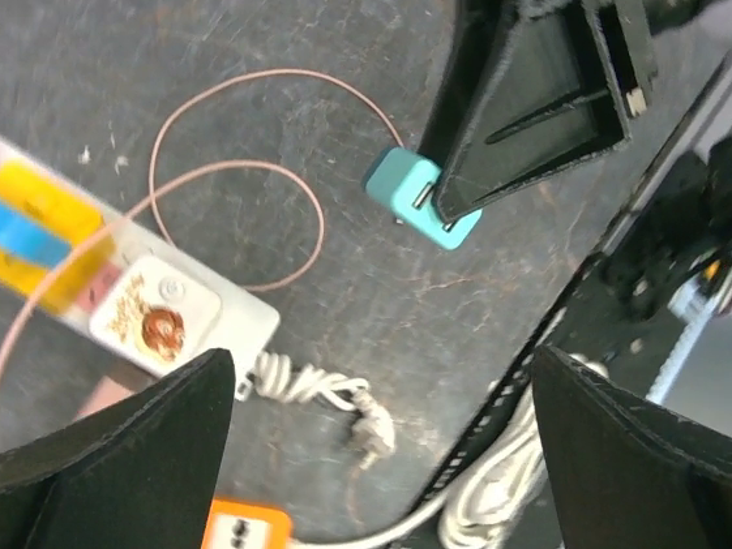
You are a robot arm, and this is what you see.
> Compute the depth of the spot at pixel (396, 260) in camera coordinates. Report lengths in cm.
About 46.4 cm
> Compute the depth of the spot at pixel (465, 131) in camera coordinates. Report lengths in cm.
About 22.2 cm
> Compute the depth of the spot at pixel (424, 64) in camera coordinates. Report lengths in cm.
About 52.1 cm
